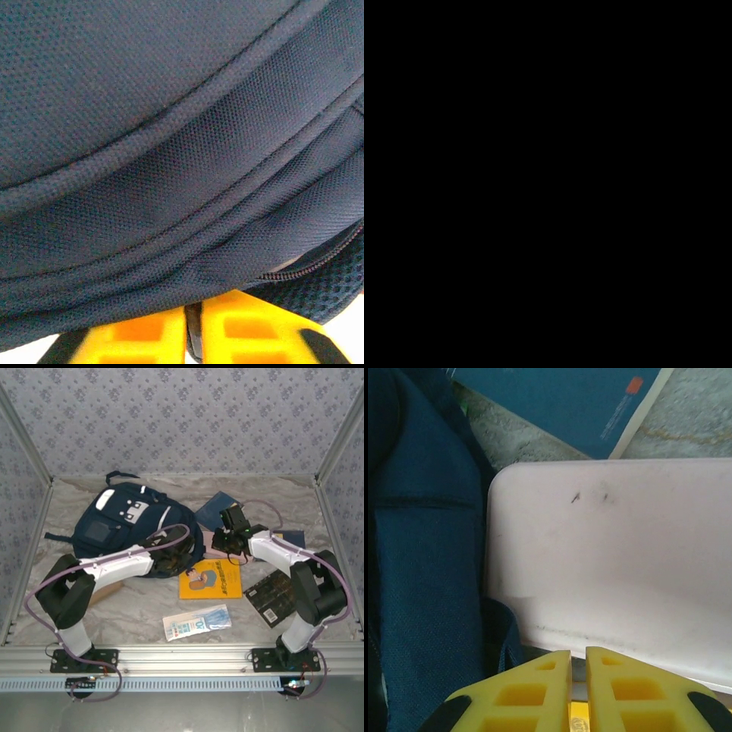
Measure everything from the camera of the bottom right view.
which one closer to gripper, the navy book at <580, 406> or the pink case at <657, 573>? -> The pink case
